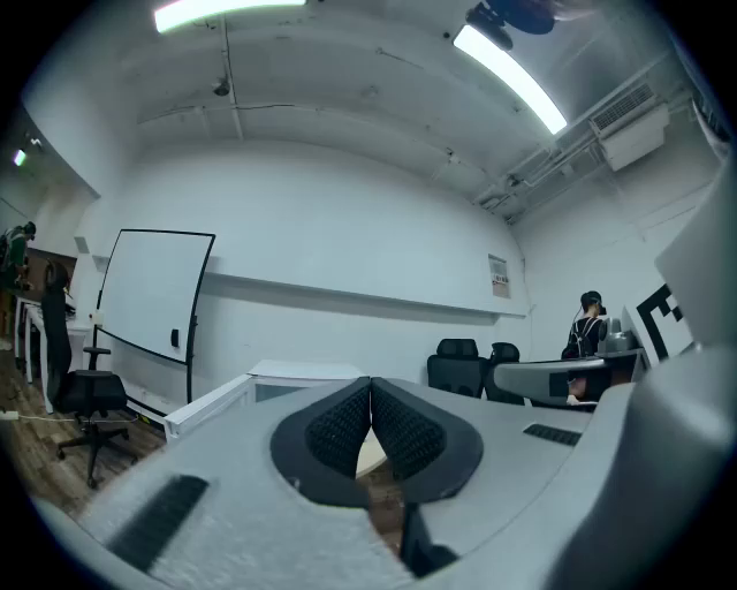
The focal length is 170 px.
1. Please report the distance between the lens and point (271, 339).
around 1209 mm
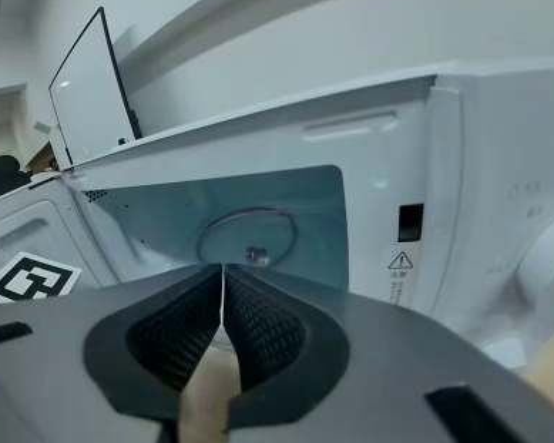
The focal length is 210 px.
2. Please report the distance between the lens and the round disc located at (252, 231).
around 407 mm
